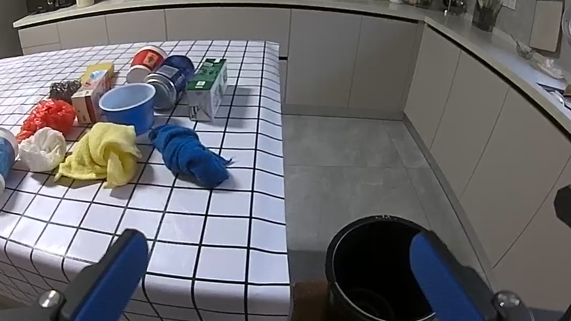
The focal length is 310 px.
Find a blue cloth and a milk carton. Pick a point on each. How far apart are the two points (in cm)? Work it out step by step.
Blue cloth: at (190, 155), depth ≈ 33.3 cm
Milk carton: at (209, 89), depth ≈ 42.9 cm
Gap across the image ≈ 9.0 cm
Depth gap = 42.9 - 33.3 = 9.6 cm
Straight-line distance = √(gap across the image² + depth gap²) = √(9.0² + 9.6²) = 13.2 cm
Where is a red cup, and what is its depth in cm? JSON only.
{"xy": [146, 62], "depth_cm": 51.7}
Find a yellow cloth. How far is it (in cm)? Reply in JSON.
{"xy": [102, 155], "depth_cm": 32.5}
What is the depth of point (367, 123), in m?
2.125
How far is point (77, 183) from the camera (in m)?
0.330
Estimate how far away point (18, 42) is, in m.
1.725
